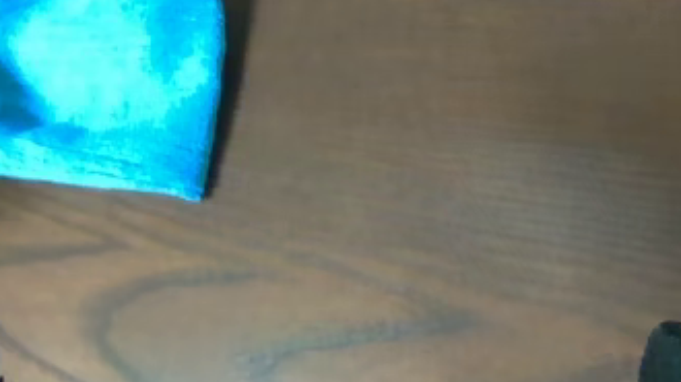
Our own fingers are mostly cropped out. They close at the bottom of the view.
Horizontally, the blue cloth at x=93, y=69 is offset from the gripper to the left.
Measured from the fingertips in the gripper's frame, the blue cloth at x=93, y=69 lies 0.129 m to the left, 0.061 m down and 0.300 m forward.
